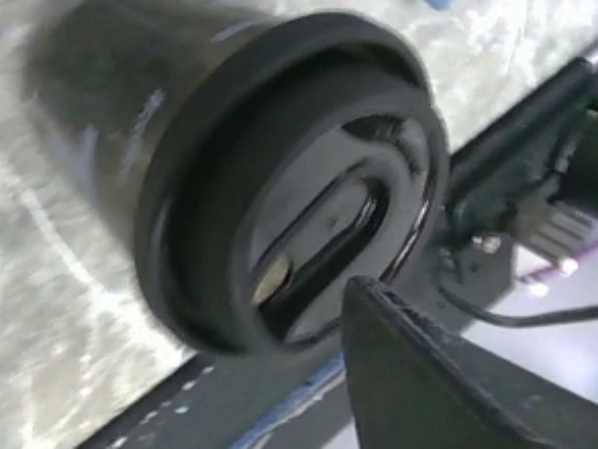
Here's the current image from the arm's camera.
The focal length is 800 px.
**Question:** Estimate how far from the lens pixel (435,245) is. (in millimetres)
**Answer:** 428 millimetres

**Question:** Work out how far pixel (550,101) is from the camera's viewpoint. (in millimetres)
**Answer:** 436 millimetres

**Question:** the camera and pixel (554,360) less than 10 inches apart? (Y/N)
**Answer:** N

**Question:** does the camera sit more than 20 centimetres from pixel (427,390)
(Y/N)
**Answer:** N

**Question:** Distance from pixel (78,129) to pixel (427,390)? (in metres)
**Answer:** 0.132 metres

